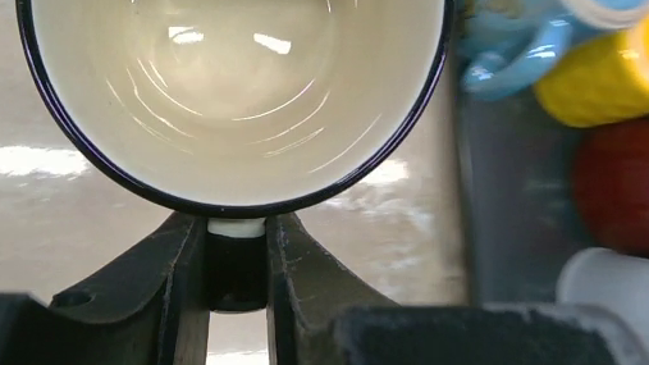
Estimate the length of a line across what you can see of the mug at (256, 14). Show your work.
Physical size ≈ 9.2 cm
Edge pixels: (18, 14), (452, 14)
Apparent size = 452 − 18 = 434 px
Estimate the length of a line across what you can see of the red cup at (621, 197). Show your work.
Physical size ≈ 10.1 cm
Edge pixels: (621, 123), (621, 251)
Apparent size = 251 − 123 = 128 px
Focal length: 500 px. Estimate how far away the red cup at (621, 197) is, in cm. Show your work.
Distance = focal length × physical size / apparent size = 500 × 10.1 / 128 = 39.5 cm
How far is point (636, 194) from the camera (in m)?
0.364
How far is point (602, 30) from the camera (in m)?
0.306
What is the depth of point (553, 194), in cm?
40.1
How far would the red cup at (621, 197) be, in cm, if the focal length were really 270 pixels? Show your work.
Distance = focal length × physical size / apparent size = 270 × 10.1 / 128 = 21.3 cm
